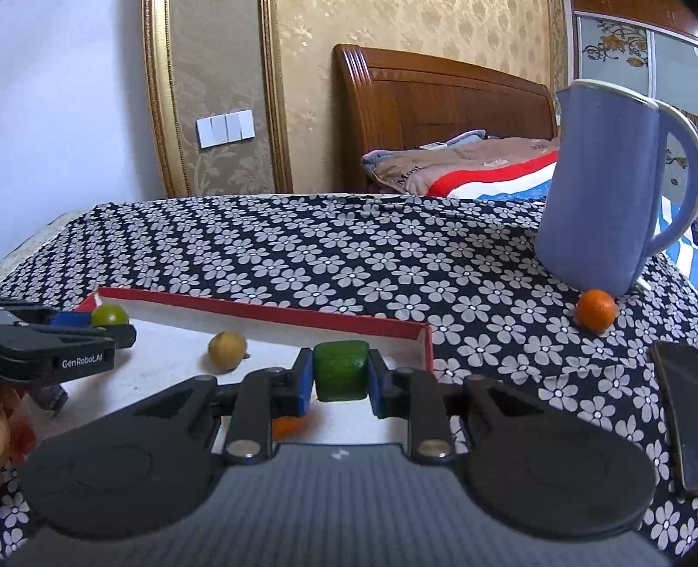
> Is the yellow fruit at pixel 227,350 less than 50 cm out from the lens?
yes
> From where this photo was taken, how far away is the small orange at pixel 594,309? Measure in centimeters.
around 23.2 cm
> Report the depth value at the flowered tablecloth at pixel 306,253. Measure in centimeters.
around 37.8 cm
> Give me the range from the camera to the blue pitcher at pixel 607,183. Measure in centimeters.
around 24.3 cm
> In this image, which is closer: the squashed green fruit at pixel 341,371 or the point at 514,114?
the squashed green fruit at pixel 341,371
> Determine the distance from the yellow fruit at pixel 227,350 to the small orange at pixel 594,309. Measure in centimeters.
around 31.8 cm
